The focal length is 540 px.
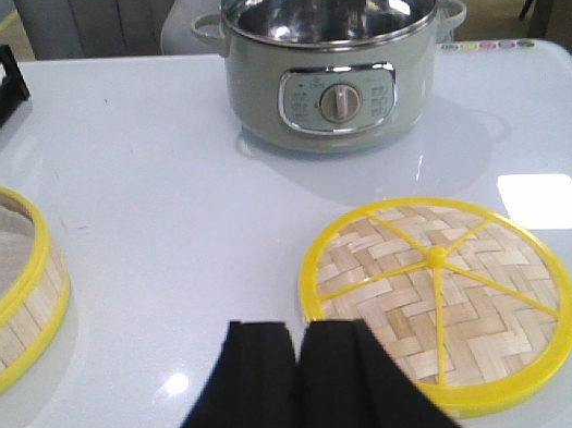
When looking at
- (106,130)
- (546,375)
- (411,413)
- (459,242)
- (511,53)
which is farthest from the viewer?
(511,53)

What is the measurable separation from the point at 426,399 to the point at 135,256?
17.97 inches

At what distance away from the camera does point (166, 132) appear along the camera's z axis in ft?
2.212

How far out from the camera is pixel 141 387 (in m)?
0.407

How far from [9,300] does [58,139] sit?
32.7cm

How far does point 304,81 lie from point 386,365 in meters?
0.461

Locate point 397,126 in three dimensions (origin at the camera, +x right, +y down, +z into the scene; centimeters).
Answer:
(12.2, -9.5, 58.7)

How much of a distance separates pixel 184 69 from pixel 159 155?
22.1 centimetres

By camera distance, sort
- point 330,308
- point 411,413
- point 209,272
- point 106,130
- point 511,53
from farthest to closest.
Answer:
point 511,53, point 106,130, point 209,272, point 330,308, point 411,413

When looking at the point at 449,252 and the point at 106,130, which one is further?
the point at 106,130

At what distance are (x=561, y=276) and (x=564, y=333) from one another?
0.197 feet

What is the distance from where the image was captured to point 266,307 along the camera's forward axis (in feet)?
1.500

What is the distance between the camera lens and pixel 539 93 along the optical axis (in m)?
0.695

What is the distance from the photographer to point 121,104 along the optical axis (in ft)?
2.402

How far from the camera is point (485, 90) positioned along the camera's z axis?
2.313 ft

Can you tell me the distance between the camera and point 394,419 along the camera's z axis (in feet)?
0.261

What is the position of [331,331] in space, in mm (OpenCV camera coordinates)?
(10, 24, 111)

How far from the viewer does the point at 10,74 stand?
711 mm

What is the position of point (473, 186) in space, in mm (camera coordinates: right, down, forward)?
(196, -28, 561)

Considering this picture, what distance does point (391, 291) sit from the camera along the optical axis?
1.370 ft

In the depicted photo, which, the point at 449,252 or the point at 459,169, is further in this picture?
the point at 459,169

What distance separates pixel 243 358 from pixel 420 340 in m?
0.314

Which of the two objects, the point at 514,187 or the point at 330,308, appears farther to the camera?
the point at 514,187
